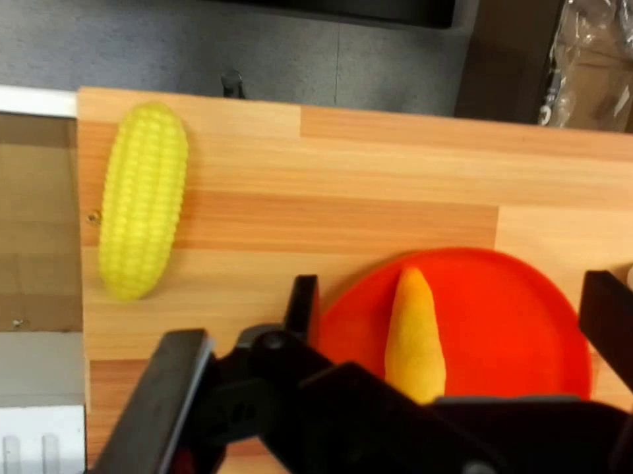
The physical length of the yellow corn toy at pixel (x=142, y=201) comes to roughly 9 centimeters.
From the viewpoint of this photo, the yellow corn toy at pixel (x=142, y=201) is 22 centimeters away.
